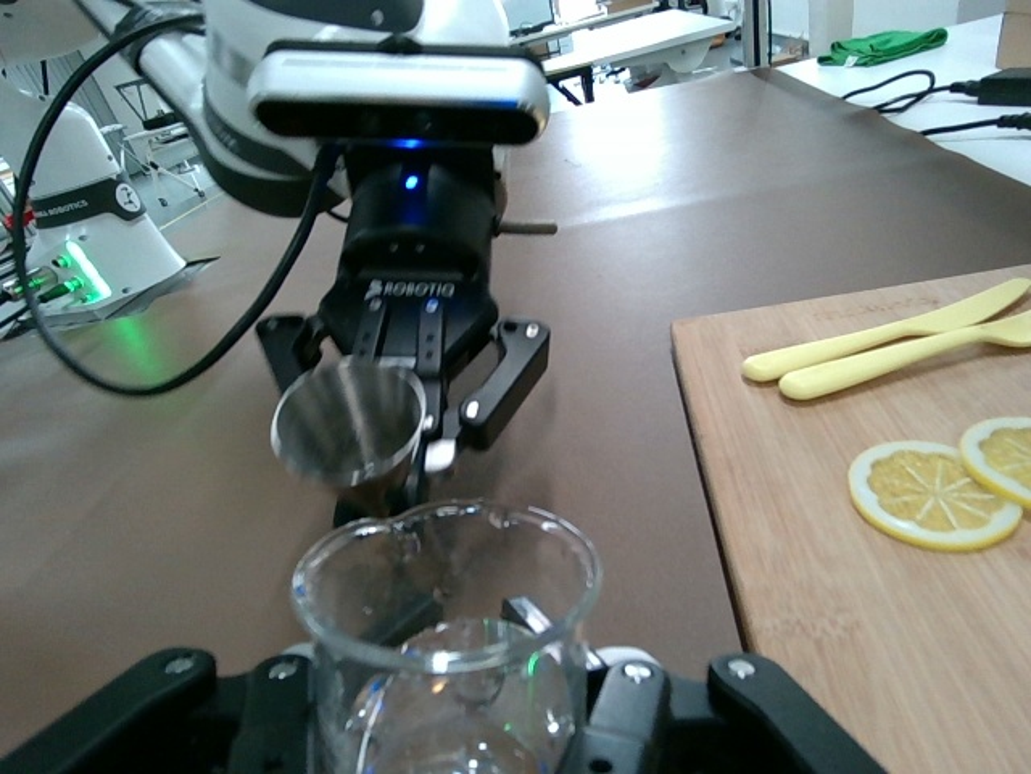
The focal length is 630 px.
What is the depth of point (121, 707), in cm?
9.4
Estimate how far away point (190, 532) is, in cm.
37.0
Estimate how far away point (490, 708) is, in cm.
11.0
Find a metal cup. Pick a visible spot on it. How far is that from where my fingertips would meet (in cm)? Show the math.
Where the fingertips would meet: at (478, 617), depth ~ 16.4 cm
Metal cup: at (348, 418), depth ~ 20.3 cm
Ahead = object depth - fingertip depth = 20.3 - 16.4 = 3.9 cm
Right of the fingertips ~ -4.5 cm
Down from the fingertips ~ -5.0 cm
Total distance = sqrt(ahead**2 + right**2 + down**2) = sqrt(3.9**2 + (-4.5)**2 + (-5.0)**2) = 7.8 cm
